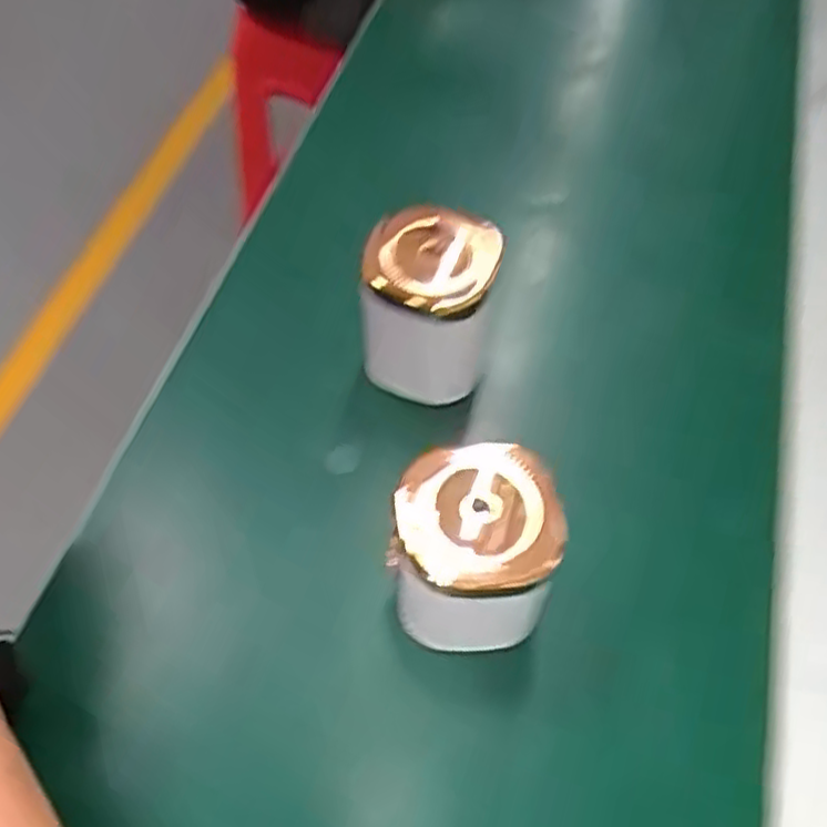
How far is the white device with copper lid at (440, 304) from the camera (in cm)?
35.6
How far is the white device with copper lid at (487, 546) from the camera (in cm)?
28.8
